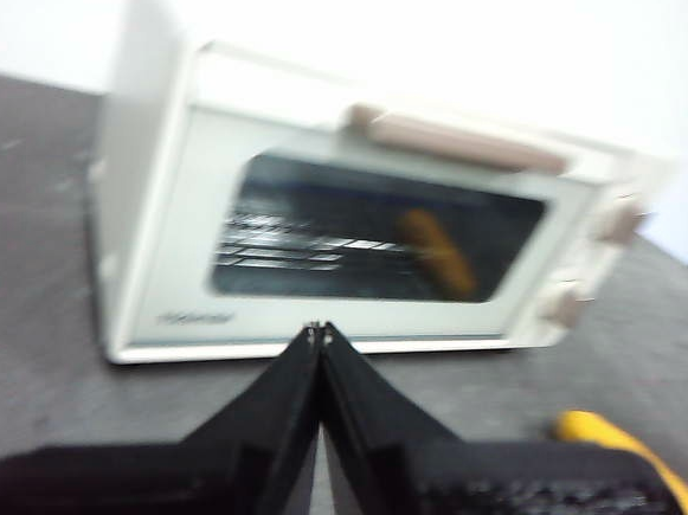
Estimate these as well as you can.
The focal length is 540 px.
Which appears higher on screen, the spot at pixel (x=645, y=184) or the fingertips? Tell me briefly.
The spot at pixel (x=645, y=184) is higher in the photo.
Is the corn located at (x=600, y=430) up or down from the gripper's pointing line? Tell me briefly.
Go down.
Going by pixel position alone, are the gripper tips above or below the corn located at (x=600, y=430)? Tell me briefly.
In the image, the gripper tips are above the corn located at (x=600, y=430).
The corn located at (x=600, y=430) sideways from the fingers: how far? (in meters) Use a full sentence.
Taken left-right from the claw, the corn located at (x=600, y=430) is located 0.198 m right.
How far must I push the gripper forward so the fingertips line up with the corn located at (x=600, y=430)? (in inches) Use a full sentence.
The forward offset of the corn located at (x=600, y=430) from the gripper's fingertips along the gripper's axis is 8.0 in.
